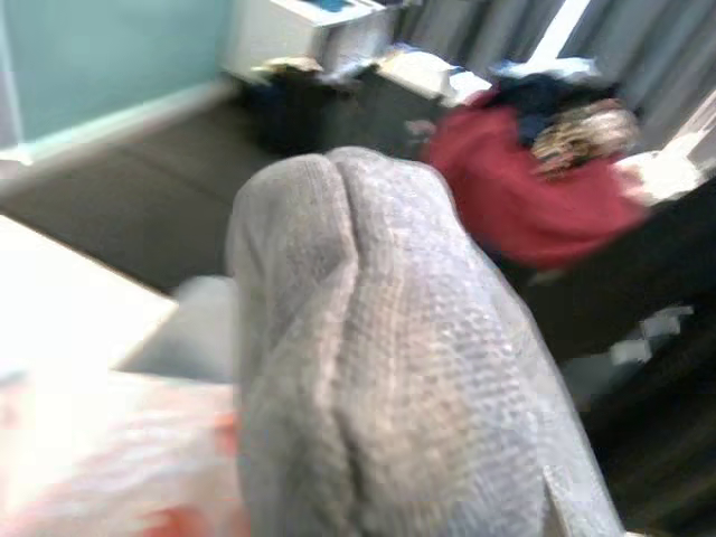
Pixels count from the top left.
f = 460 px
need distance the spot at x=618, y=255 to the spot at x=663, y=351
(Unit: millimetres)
~118 mm
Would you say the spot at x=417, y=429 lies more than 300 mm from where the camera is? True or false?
false
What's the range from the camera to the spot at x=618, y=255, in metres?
It's 0.465 m away.
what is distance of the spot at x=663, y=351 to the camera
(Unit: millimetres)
482 mm or so.
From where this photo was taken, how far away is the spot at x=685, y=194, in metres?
Depth: 0.411 m.
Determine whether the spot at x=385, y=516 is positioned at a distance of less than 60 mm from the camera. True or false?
false
